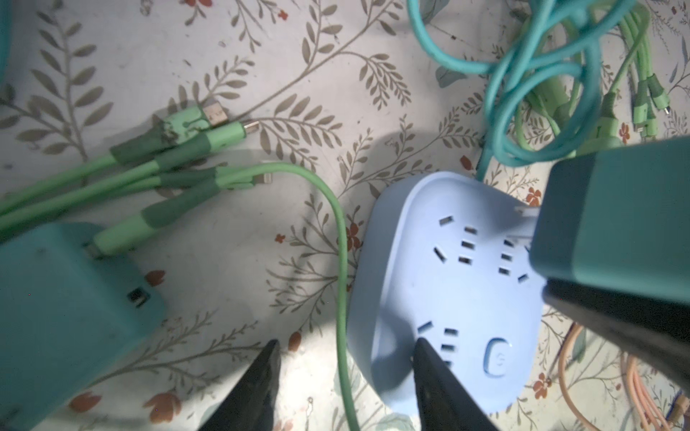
axial distance tip to the blue socket block at (447,284) ... 18 mm
required lateral move for the blue socket block at (447,284) ... Right
tool-frame planar gripper move to the teal charger plug at (612,216) ... Right: 75 mm, up: 57 mm
wrist image vertical delta from the tool axis to the blue socket block at (447,284) ... Up: 17 mm
the teal charger plug at (612,216) range from camera ... 67 mm
